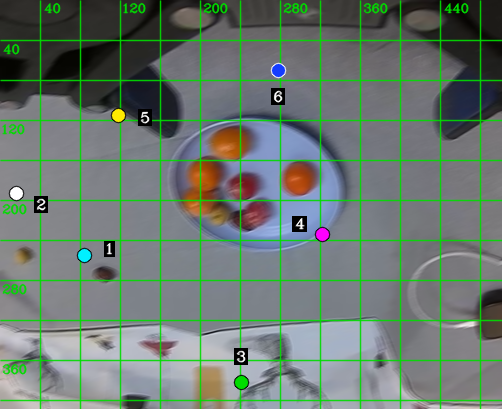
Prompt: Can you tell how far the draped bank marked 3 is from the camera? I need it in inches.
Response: 29.4

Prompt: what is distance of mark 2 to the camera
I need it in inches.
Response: 20.8

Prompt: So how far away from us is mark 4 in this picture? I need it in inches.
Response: 20.0

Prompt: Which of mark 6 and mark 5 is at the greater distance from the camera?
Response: mark 5

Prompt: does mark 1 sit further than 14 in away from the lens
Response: yes

